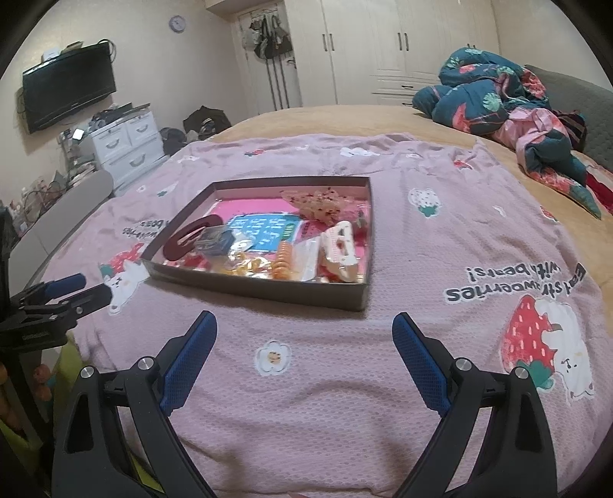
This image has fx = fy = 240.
**Question:** Using depth, how far is the spot at (226, 425) from the spot at (280, 71)?
**Answer:** 352.4 cm

**Question:** Using depth, how far is the spot at (135, 264) from the spot at (233, 90)?
**Answer:** 326.5 cm

**Question:** Using depth, how far is the spot at (316, 169) from the spot at (317, 168)?
**Answer:** 0.2 cm

**Question:** What's the distance to the spot at (481, 300) from the camera position?
**Answer:** 19.0 cm

**Question:** Looking at this photo, what's the depth of the spot at (233, 90)?
**Answer:** 258.9 cm

**Question:** Relative to the spot at (226, 425), how far back does the spot at (317, 168) sit?
**Answer:** 33.2 cm

**Question:** Report the depth value at the spot at (316, 169).
**Answer:** 47.5 cm

